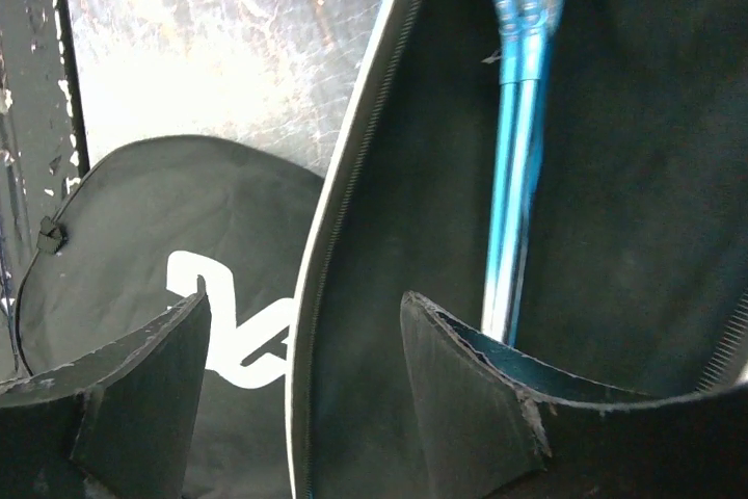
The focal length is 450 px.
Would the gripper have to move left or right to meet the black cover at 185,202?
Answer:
Left
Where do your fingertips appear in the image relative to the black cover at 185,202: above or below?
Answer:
Below
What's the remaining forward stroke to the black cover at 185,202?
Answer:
12.3 centimeters
